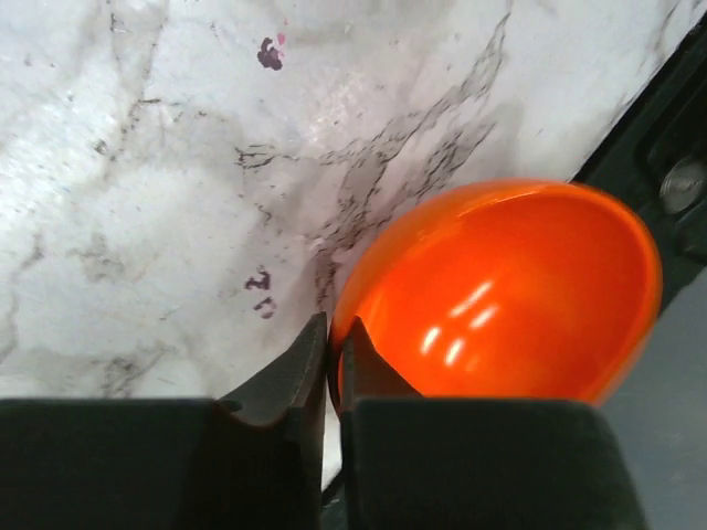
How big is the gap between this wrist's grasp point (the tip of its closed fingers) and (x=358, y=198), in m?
0.053

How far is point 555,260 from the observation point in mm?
164

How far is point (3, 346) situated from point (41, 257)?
3.2cm

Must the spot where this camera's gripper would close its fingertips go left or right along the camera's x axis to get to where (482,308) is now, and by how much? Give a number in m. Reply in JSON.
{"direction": "right", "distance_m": 0.058}

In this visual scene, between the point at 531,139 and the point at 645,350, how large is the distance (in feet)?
0.582

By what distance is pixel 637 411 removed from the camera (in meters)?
0.293

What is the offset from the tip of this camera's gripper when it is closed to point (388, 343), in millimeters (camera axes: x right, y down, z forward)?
(19, 10, 21)

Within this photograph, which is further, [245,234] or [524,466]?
[245,234]

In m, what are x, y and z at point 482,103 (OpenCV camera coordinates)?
(0.052, -0.069, 0.179)

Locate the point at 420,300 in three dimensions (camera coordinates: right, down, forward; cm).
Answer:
(2.5, 1.2, 17.1)

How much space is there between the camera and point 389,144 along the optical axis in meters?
0.169

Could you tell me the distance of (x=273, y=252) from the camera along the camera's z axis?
16.4cm

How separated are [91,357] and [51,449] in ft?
0.458

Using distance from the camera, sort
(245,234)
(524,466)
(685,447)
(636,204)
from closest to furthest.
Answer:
(524,466) → (245,234) → (636,204) → (685,447)

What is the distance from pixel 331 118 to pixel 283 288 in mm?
67

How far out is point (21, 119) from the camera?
4.80 inches

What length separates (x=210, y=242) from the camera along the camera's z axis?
0.154m

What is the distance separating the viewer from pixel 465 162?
18.5cm

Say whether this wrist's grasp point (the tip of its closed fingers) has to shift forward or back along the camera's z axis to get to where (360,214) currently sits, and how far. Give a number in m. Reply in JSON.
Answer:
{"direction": "forward", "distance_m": 0.024}

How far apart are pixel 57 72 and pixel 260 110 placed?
58 mm

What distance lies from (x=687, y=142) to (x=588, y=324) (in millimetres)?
139

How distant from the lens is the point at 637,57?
204mm

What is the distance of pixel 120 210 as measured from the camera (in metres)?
0.139

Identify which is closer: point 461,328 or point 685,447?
point 461,328

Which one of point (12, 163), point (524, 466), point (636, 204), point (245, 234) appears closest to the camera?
point (524, 466)

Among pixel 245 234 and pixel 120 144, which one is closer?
pixel 120 144

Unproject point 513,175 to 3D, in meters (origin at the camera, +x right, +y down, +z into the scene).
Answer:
(0.071, -0.044, 0.197)
